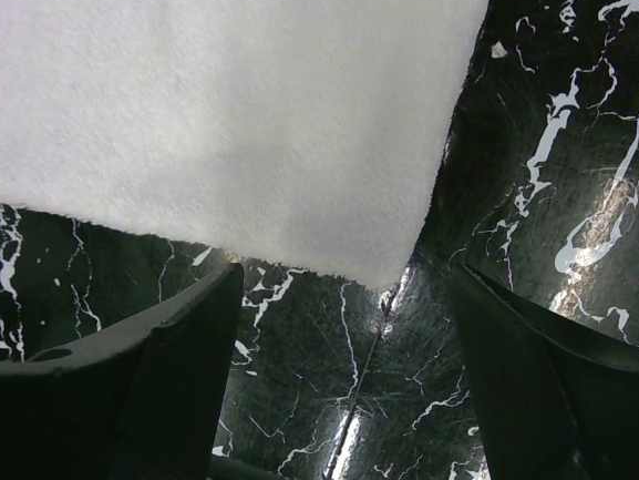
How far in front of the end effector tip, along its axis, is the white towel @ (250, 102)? approx. 68 mm
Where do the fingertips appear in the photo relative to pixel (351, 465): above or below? above
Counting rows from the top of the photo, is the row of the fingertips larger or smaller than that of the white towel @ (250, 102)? larger
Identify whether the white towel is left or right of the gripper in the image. left
